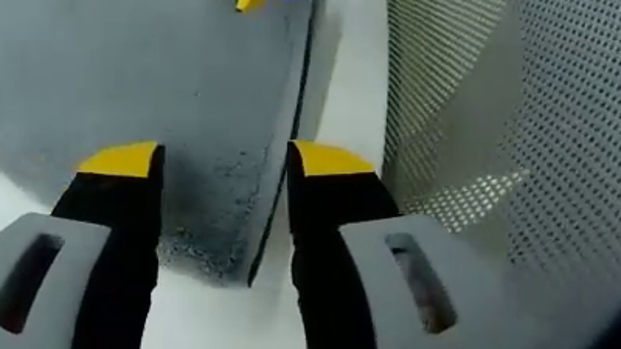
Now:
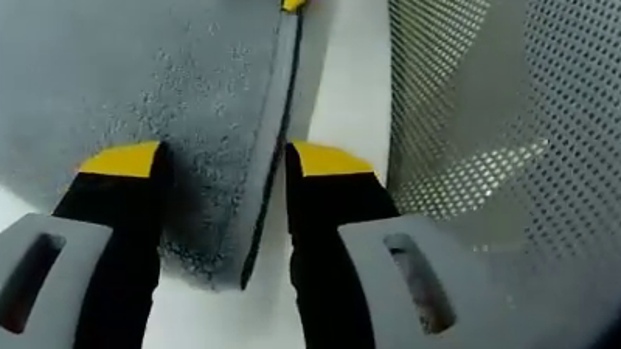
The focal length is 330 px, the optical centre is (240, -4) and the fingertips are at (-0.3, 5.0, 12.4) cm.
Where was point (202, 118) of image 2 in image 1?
[215, 130]
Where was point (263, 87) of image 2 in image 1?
[274, 110]
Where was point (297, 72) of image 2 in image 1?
[305, 88]
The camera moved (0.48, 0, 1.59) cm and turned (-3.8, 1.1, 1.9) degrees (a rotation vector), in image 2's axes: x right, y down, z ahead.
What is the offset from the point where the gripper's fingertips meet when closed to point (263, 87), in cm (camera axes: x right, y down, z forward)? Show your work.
In image 1: (274, 110)
Lens distortion: too large to triangulate
Depth ≈ 14.1 cm
Right of the camera = (x - centre x) * depth / focal length = (263 - 240) * 14.1 / 330 = 1.0 cm
Down from the camera = (y - centre y) * depth / focal length = (87 - (-4)) * 14.1 / 330 = 3.9 cm
From the fingertips = (right, down, depth) - fingertips = (1.0, 3.9, 14.1) - (-0.3, 5.0, 12.4) = (1.3, -1.1, 1.7) cm
Between the fingers? no
